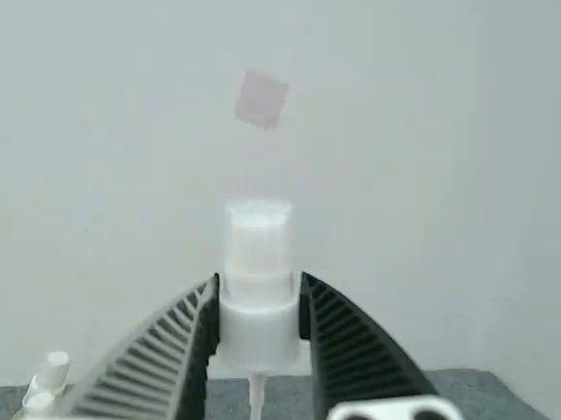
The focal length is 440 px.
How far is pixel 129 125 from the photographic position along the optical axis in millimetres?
477

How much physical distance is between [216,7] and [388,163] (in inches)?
10.75

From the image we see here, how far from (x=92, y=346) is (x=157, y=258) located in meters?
0.128

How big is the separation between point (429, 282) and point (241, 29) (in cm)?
41.5

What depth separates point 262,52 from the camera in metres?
0.491

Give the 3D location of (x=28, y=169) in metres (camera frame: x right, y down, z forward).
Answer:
(-0.264, -0.042, 0.464)

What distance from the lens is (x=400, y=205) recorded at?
1.907 ft

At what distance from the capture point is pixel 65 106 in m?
0.459

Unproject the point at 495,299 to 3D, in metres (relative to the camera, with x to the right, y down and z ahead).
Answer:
(0.325, 0.135, 0.670)

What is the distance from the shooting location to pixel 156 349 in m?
0.093

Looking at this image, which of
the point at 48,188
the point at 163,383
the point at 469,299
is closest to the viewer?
the point at 163,383

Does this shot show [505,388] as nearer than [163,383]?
No

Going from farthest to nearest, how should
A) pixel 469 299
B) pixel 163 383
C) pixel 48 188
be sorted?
pixel 469 299, pixel 48 188, pixel 163 383

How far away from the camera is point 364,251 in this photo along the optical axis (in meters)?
0.583

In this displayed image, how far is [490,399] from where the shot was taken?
0.597 meters

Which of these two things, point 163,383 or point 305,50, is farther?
point 305,50

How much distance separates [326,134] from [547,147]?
0.316 meters

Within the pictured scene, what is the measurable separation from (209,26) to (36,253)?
310mm

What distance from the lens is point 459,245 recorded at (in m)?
0.620

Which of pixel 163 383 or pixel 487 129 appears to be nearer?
pixel 163 383

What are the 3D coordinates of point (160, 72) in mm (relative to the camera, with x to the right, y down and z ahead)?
(-128, -146, 472)

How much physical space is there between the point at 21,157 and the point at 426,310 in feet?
1.793

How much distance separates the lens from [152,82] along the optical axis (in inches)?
18.60
